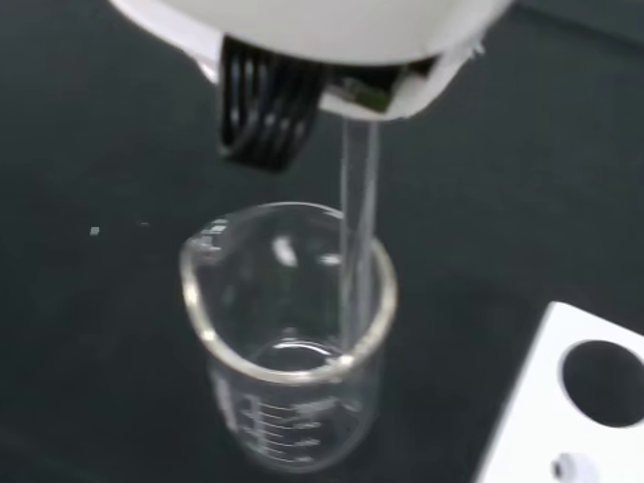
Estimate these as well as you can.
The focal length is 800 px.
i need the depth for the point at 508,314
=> I'd say 36.8 centimetres.
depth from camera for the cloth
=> This photo doesn't show any cloth.
